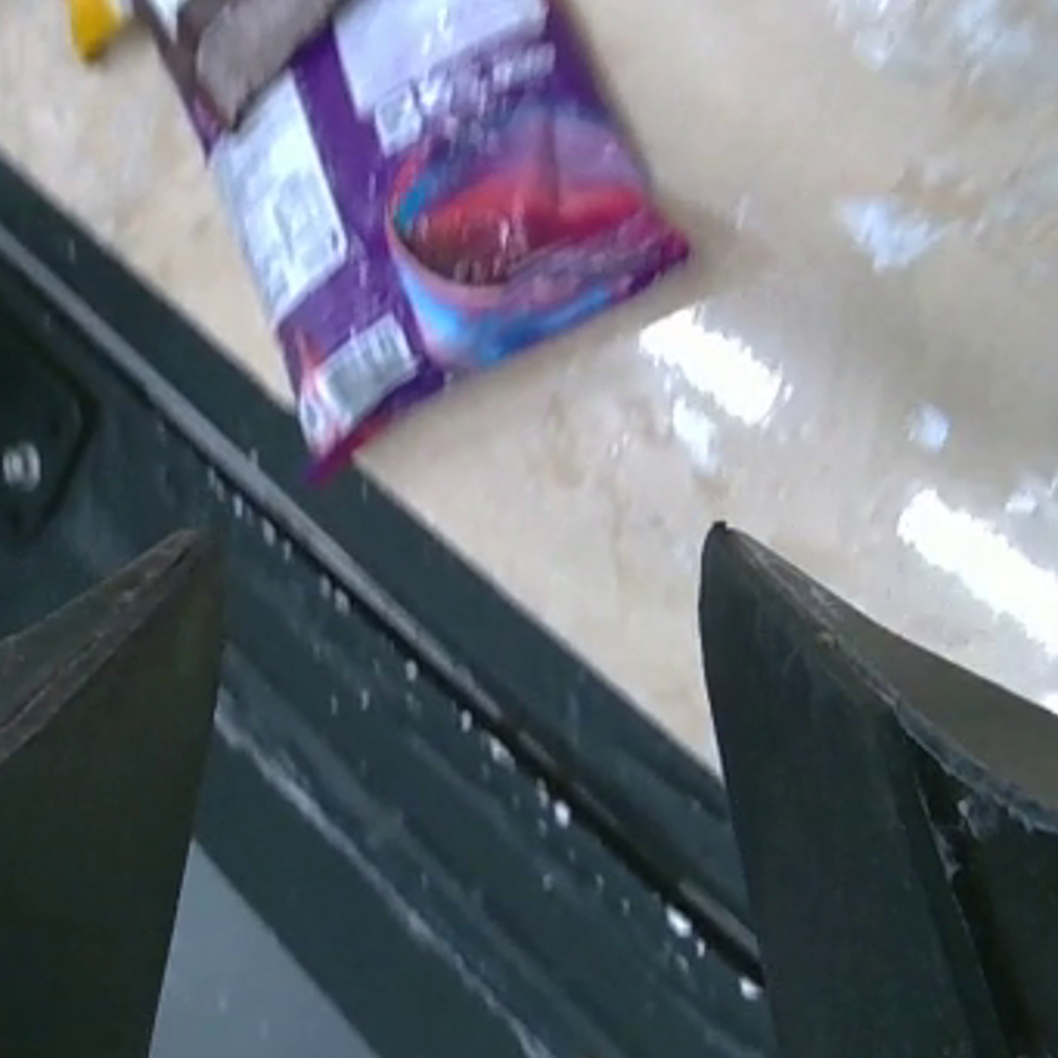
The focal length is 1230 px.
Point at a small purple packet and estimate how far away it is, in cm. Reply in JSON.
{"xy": [432, 190], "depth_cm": 31.6}
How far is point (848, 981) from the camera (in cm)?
8.9
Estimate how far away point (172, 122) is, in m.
0.408
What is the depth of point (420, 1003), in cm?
36.9
